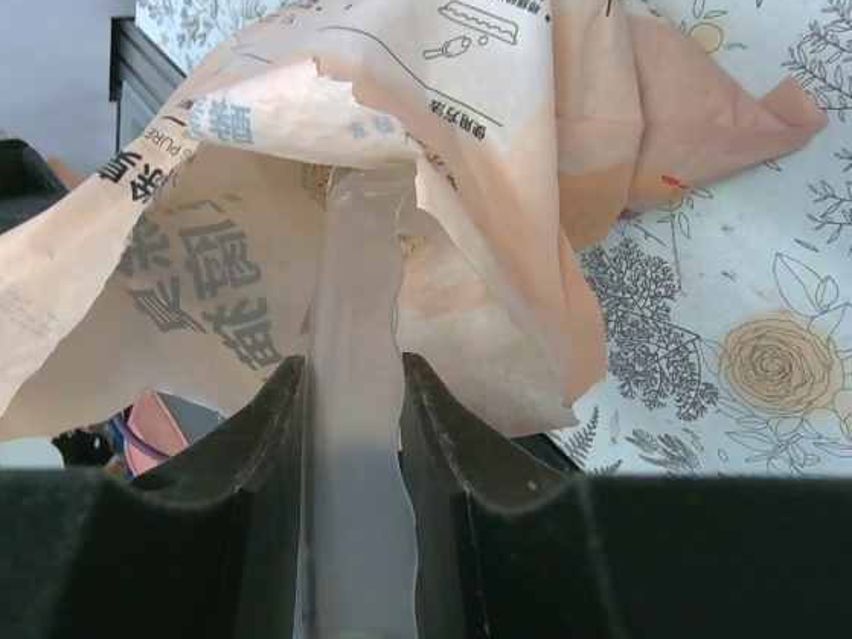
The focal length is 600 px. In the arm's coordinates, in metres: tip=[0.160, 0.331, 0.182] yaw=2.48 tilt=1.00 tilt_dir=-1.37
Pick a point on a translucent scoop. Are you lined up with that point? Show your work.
Translucent scoop: at (361, 255)
Going straight down, the gripper lands at: (664, 263)
Gap right in the image ≈ -0.006 m
Gap up in the image ≈ 0.027 m
Image right, in the arm's axes = (cos(yaw), sin(yaw)) = (cos(2.48), sin(2.48)) = (-0.789, 0.614)
Image up, in the arm's axes = (-sin(yaw), cos(yaw)) = (-0.614, -0.789)
Move = gap right × image right + gap up × image up = -0.006 × (-0.789, 0.614) + 0.027 × (-0.614, -0.789) = (-0.012, -0.025) m
New position = tip + move = (0.160, 0.331) + (-0.012, -0.025) = (0.148, 0.306) m
Length of the move = √((-0.012)² + (-0.025)²) = 0.028 m
Lined up (within 0.02 m)? 0.028 ≥ 0.02, so no
